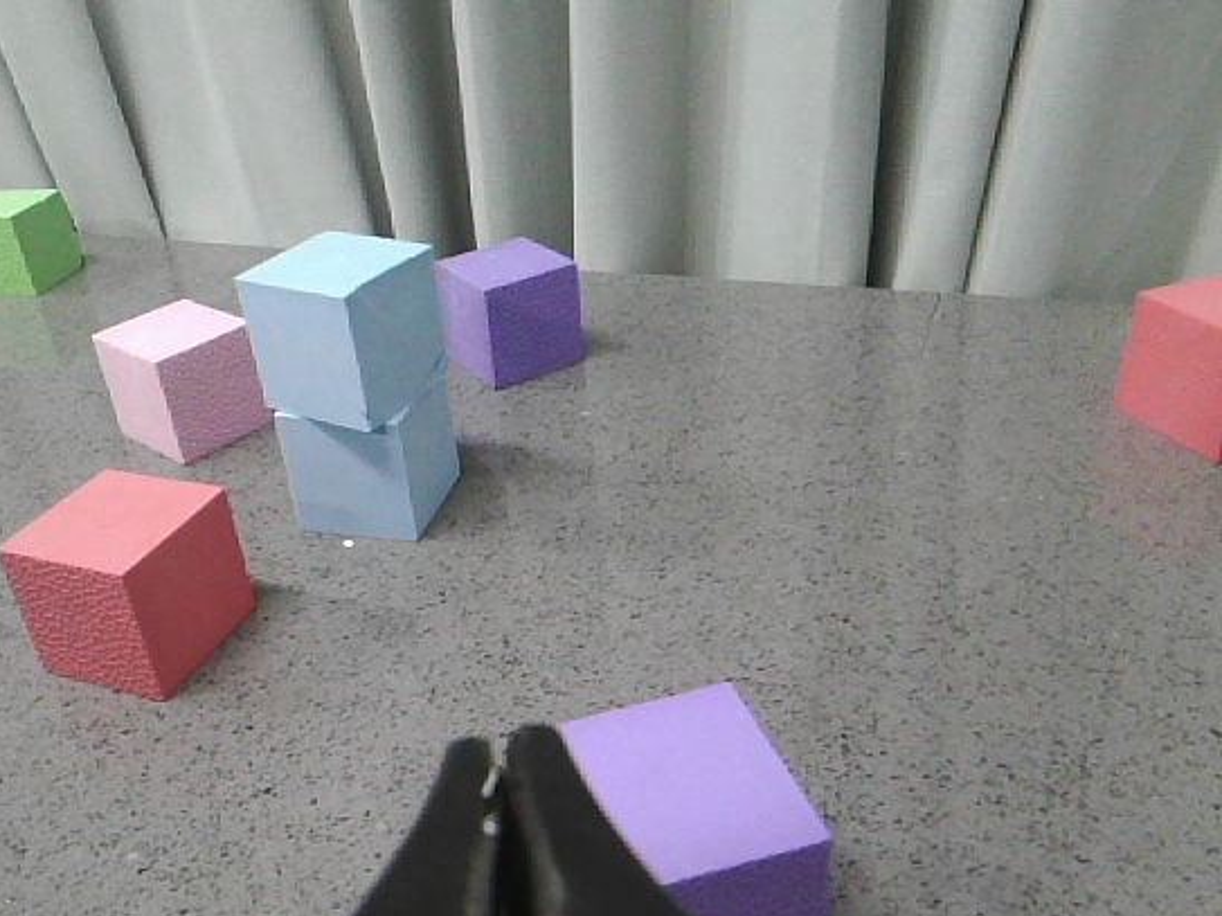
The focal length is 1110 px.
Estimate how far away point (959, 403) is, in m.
0.560
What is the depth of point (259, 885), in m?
0.347
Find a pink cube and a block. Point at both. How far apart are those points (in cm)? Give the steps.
Pink cube: at (178, 370), depth ~ 56.1 cm
Block: at (129, 579), depth ~ 39.7 cm
Difference in the image plane ~ 10.0 cm
Depth difference = 56.1 - 39.7 = 16.4 cm
Straight-line distance = sqrt(difference in the image plane**2 + depth difference**2) = sqrt(10.0**2 + 16.4**2) = 19.2 cm
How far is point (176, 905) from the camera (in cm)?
34.3
